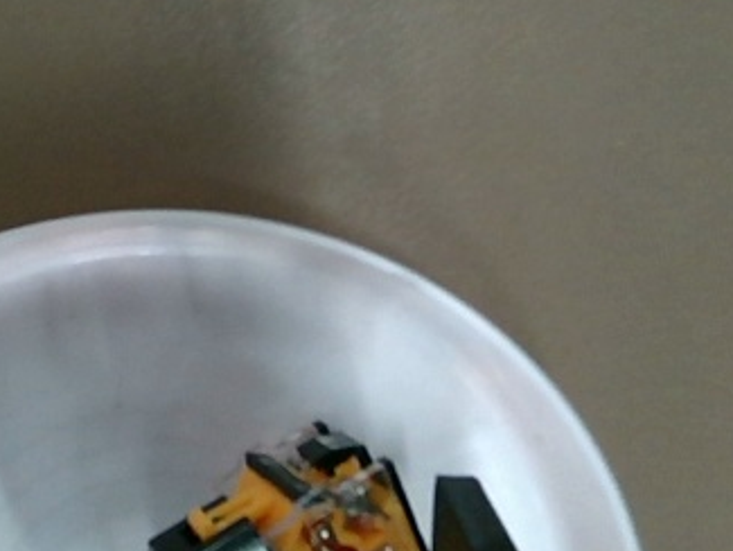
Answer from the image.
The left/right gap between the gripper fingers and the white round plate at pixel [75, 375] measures 21 millimetres to the left.
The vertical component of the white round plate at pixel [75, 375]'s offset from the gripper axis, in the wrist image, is 22 millimetres up.
